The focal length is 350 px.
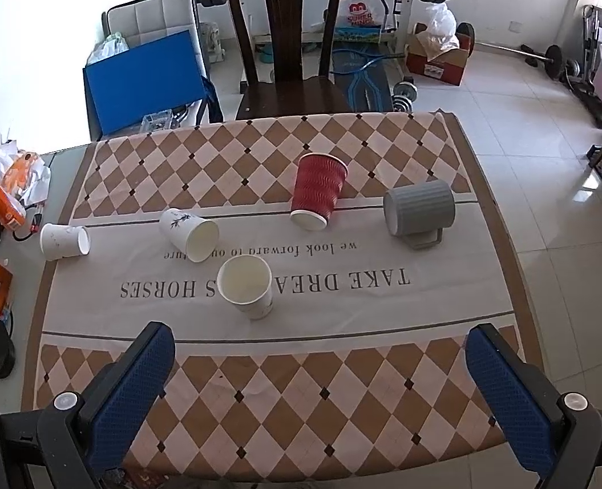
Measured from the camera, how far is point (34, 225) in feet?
2.134

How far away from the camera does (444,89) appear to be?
6.590 feet

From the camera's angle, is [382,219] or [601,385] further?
[601,385]

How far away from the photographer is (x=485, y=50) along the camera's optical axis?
2.326 meters

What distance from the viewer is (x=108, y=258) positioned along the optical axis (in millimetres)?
607

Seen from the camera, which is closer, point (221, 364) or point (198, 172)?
point (221, 364)

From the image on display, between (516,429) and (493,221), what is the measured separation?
62.6 centimetres

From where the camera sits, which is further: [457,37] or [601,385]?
[457,37]

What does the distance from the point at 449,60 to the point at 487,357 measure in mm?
2356

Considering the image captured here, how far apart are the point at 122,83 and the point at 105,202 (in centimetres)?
76.3

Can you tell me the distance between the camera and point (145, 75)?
3.822 ft

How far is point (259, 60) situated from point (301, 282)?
2.170 metres

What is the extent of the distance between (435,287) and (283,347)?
0.869ft

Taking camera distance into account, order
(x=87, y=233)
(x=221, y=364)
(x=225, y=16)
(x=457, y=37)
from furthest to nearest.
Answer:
(x=225, y=16) → (x=457, y=37) → (x=87, y=233) → (x=221, y=364)

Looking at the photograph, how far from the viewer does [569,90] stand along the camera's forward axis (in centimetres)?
209.6

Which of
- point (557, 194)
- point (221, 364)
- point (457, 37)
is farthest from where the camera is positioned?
point (457, 37)

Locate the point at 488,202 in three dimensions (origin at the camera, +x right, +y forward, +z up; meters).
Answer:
(0.377, 0.634, 0.081)

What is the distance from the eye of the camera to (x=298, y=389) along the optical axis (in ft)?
1.591

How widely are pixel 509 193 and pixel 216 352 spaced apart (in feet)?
5.348

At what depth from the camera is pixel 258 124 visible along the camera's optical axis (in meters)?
0.766

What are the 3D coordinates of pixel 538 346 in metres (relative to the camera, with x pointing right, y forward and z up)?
(0.399, 0.481, -0.181)

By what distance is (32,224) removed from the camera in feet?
2.140

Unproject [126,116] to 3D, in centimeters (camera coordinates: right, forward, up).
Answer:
(-69.8, 120.4, 49.3)
